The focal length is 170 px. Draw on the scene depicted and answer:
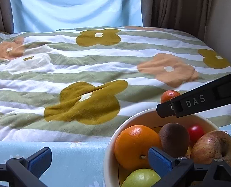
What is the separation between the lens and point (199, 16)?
1186mm

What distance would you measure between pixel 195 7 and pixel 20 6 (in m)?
1.489

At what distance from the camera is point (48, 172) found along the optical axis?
209 mm

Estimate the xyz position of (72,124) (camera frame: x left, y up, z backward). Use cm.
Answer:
(13.0, -9.4, -48.7)

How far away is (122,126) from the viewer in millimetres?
236

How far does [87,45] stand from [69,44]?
0.105 m

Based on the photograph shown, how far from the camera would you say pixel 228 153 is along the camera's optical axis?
6.73 inches

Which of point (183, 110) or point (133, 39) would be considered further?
point (133, 39)

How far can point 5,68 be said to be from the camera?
0.756m

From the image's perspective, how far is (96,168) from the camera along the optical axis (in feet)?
0.725

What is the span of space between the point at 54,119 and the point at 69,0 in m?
1.146

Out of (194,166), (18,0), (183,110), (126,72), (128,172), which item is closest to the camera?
(194,166)

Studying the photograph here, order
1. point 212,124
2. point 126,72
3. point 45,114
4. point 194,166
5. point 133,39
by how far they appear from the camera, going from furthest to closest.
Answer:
point 133,39
point 126,72
point 45,114
point 212,124
point 194,166

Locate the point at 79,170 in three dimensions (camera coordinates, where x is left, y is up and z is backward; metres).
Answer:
(0.051, -0.110, -0.216)

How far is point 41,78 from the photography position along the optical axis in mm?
698

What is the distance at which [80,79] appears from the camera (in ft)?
2.255

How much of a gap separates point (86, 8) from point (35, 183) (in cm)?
145.4

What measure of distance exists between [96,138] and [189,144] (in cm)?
30.0

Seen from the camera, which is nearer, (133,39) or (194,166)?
(194,166)

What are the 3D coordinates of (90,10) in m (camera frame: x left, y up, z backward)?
(0.193, 0.720, -1.295)

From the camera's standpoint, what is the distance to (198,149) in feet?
0.608

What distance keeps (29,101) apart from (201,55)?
37.28 inches

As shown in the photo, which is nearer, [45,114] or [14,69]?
[45,114]
